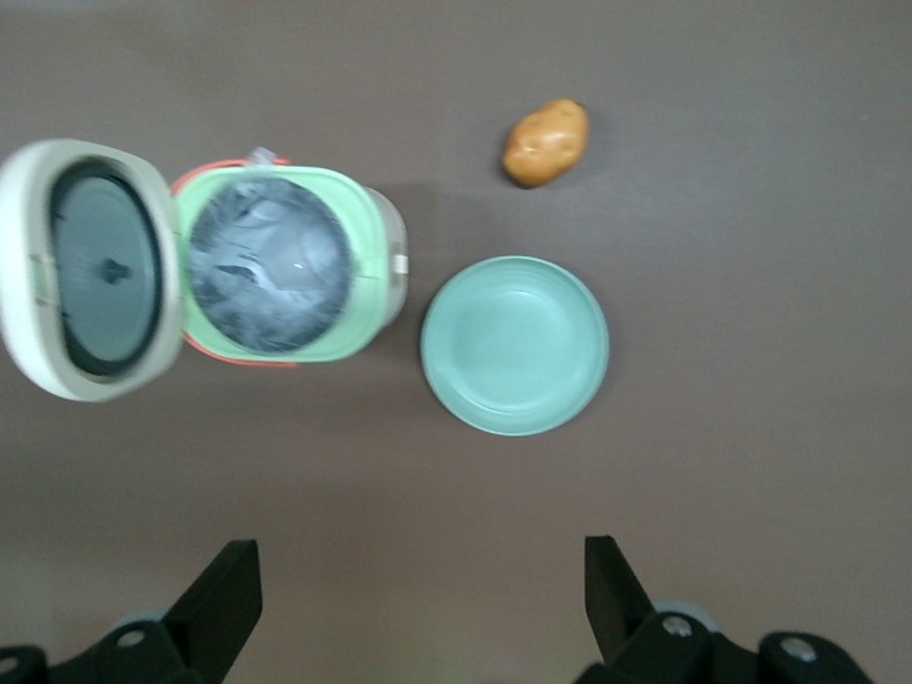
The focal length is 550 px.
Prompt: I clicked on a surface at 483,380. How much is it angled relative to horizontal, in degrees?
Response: 2

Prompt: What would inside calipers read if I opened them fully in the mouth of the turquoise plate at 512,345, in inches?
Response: 7.4

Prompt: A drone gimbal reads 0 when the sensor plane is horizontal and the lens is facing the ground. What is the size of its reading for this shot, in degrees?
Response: 11

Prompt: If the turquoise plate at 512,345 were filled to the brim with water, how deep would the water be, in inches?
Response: 0.7

